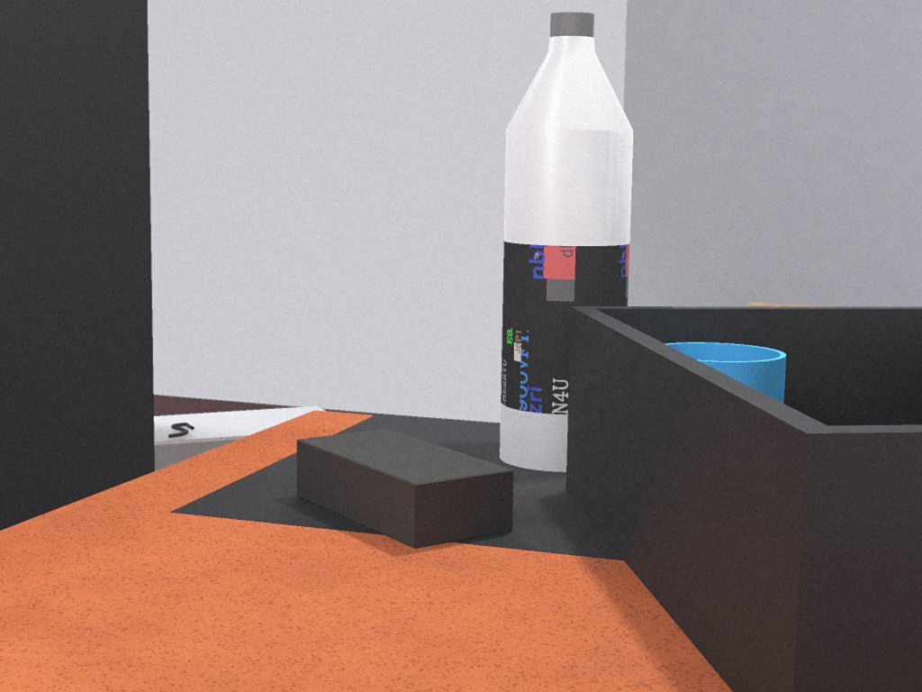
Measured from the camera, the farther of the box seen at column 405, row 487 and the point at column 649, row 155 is the point at column 649, row 155.
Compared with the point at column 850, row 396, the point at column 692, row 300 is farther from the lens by 457.5 cm.
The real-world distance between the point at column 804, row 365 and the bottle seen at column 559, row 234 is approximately 18.2 cm.
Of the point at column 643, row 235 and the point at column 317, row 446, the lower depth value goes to the point at column 317, row 446.
